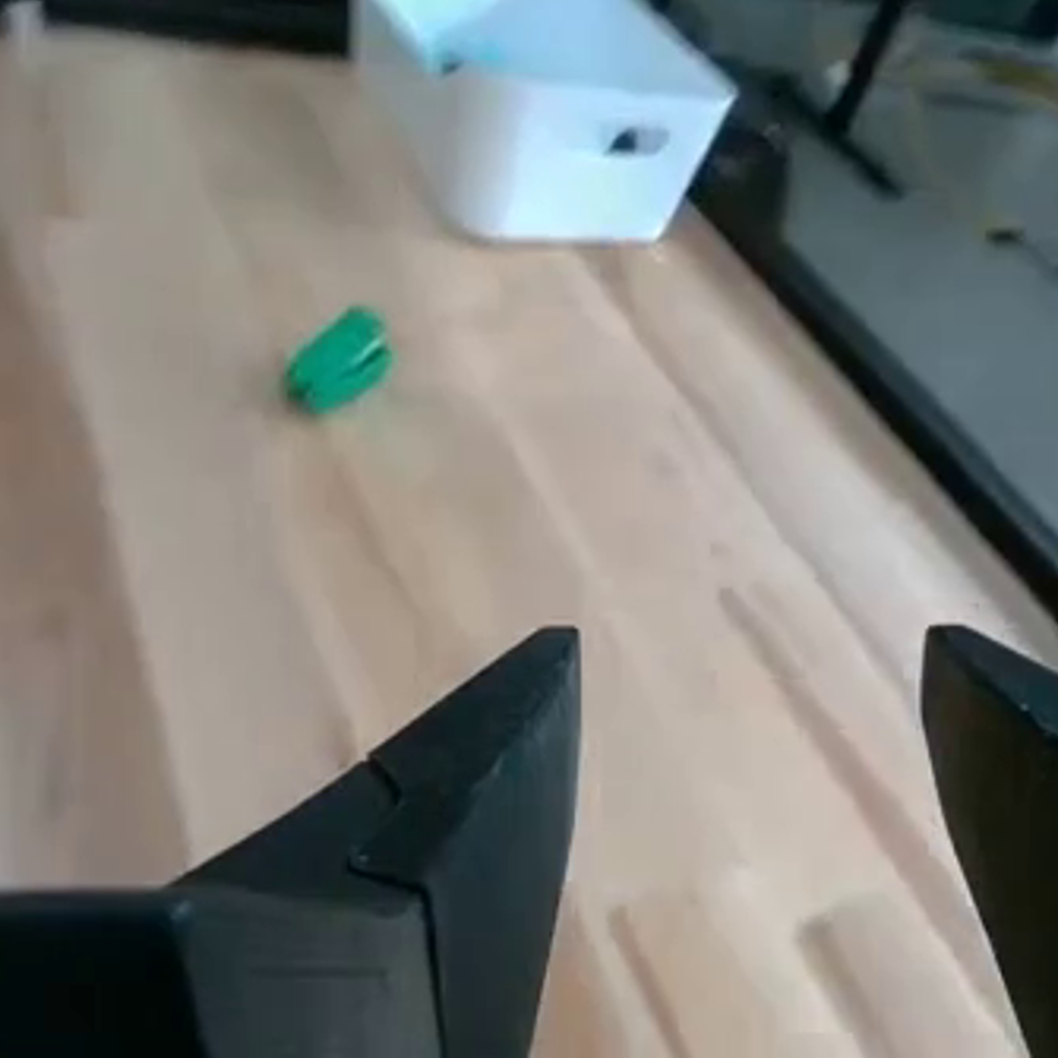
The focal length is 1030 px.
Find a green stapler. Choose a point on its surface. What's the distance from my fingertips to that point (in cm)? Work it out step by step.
Where the fingertips would meet: pixel (771, 663), depth ≈ 10.9 cm
Green stapler: pixel (339, 361), depth ≈ 35.4 cm
Forward = object depth - fingertip depth = 35.4 - 10.9 = 24.5 cm
Right of the fingertips ≈ -12.6 cm
Down from the fingertips ≈ -6.2 cm
Distance = √(forward² + right² + down²) = √(24.5² + (-12.6)² + (-6.2)²) = 28.2 cm
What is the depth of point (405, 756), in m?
0.08
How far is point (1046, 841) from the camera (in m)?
0.08
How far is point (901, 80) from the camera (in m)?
3.95
